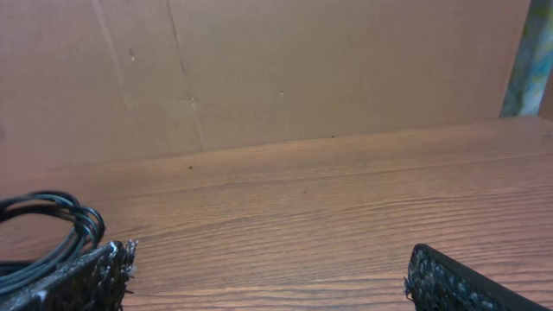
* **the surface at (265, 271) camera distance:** 12.5 inches
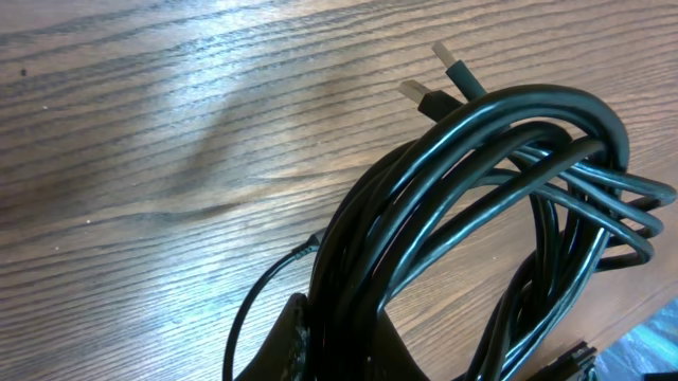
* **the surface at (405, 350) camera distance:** 2.5 inches
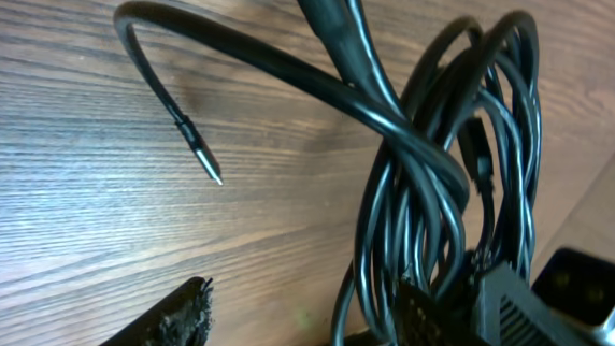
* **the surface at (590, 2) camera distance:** 13.4 inches
